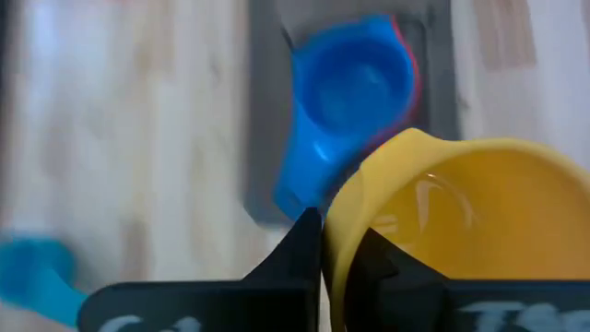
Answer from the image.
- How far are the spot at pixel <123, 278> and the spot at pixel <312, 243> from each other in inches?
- 12.0 inches
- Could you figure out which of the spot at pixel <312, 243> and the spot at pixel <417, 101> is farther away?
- The spot at pixel <417, 101>
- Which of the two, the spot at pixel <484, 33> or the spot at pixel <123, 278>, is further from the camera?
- The spot at pixel <123, 278>
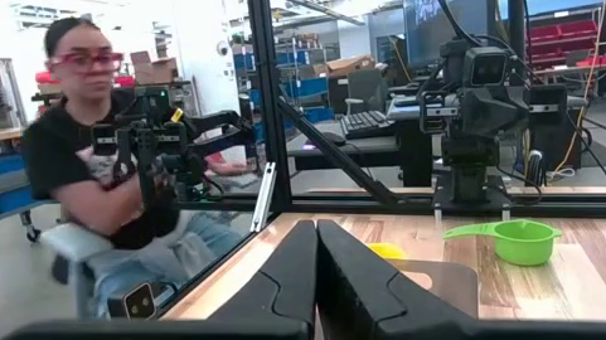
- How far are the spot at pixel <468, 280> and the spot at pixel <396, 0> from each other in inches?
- 182.6 inches
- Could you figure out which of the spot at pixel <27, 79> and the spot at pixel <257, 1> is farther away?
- The spot at pixel <27, 79>
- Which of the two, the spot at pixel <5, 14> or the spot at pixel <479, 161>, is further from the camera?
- The spot at pixel <5, 14>
